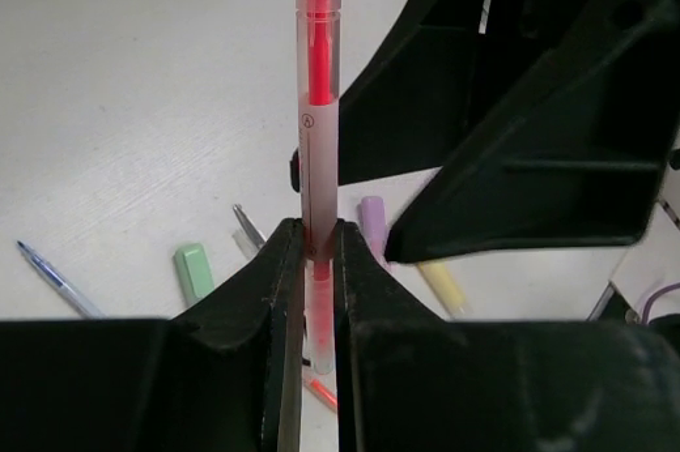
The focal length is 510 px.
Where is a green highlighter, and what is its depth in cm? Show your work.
Position in the image: (190, 258)
Edge pixels: (178, 278), (209, 269)
Apparent span = sqrt((209 - 178)**2 + (278 - 269)**2) = 32 px
Real span ~ 2.6 cm
Depth = focal length * real span / apparent span = 510 * 2.6 / 32 = 41.4 cm
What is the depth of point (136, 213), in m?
0.42
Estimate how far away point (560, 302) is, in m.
0.60
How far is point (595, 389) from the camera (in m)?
0.03
